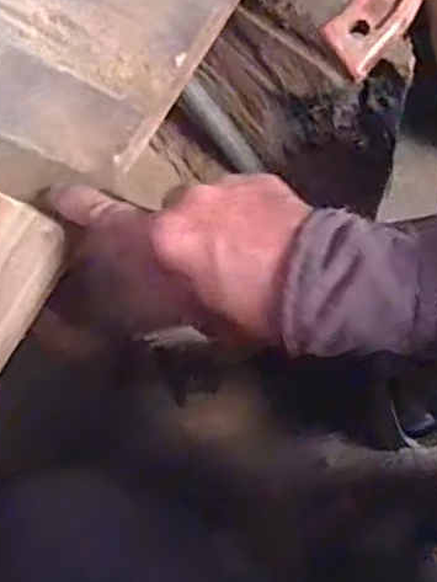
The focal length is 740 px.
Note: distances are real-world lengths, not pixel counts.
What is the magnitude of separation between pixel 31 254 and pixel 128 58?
14.6 centimetres

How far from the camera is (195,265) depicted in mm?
358

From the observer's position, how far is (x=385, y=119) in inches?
23.49

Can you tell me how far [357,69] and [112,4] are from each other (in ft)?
0.548

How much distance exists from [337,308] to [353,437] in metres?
0.589

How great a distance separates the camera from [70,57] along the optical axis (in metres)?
0.471

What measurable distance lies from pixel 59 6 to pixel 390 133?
28.3cm

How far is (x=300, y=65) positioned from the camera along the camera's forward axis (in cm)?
59.3

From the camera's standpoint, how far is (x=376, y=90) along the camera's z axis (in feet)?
1.920

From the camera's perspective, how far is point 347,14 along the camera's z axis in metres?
0.456

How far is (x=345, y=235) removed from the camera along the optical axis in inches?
14.02

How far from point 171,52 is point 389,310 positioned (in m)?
0.230

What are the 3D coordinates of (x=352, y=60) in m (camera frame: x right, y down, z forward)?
(0.084, -0.144, 0.456)

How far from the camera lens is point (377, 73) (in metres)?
0.577

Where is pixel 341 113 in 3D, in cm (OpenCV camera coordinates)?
(10.2, -14.8, 60.8)

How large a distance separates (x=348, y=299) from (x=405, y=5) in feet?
0.732

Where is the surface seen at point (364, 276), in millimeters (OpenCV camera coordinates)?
(67, -8, 340)

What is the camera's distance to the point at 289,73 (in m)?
0.600
